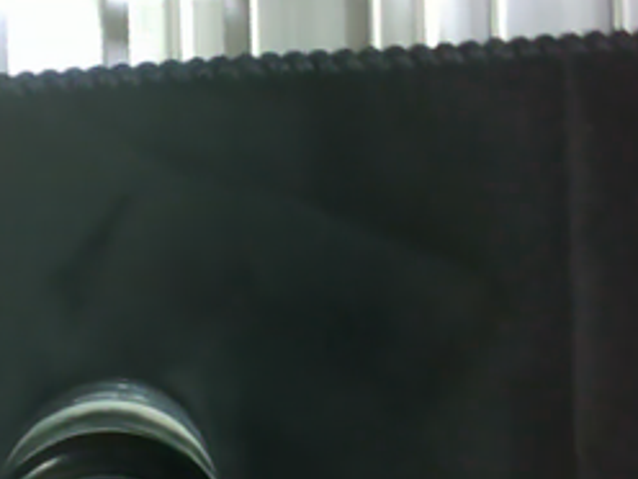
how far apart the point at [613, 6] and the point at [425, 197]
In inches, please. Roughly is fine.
~3 inches
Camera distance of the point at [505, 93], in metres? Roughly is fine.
~0.39 metres
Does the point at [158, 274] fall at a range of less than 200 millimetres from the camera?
nope
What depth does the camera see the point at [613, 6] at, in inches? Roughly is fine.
~16 inches
